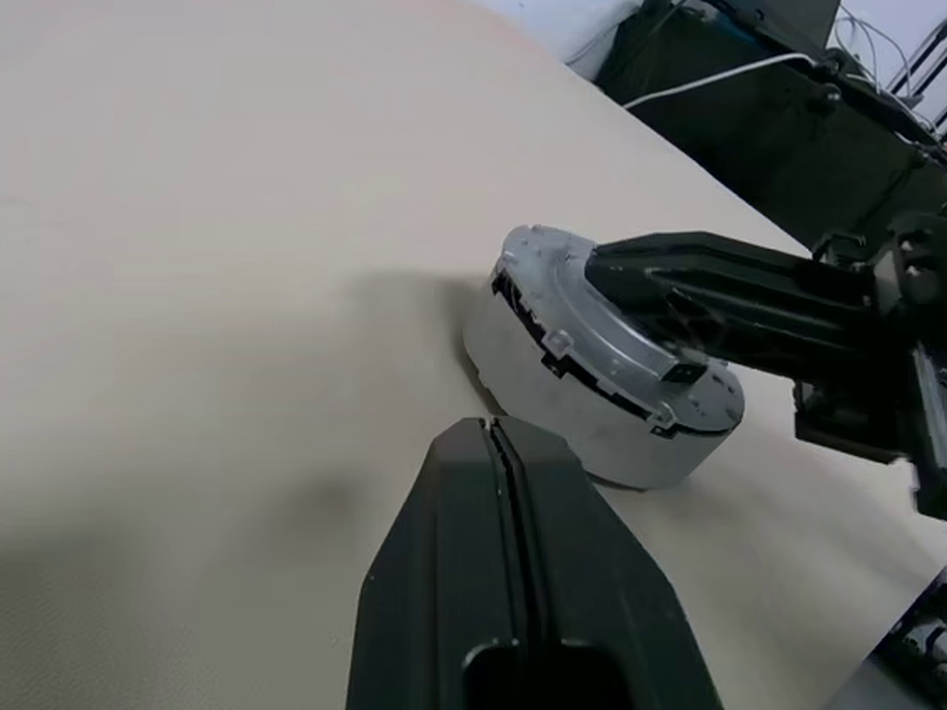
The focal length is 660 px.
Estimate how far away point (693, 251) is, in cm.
17.6
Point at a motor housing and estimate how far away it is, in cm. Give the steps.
Pixel: (570, 408)
Endpoints: (491, 271), (698, 464)
Apparent size = sqrt((698 - 491)**2 + (464 - 271)**2) = 283 px
Real size ~ 9.0 cm
Distance from the camera = focal length * real size / apparent size = 660 * 9.0 / 283 = 21.0 cm
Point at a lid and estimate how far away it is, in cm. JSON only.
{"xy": [602, 331], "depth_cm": 18.5}
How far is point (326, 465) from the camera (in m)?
0.167
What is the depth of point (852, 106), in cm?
88.0
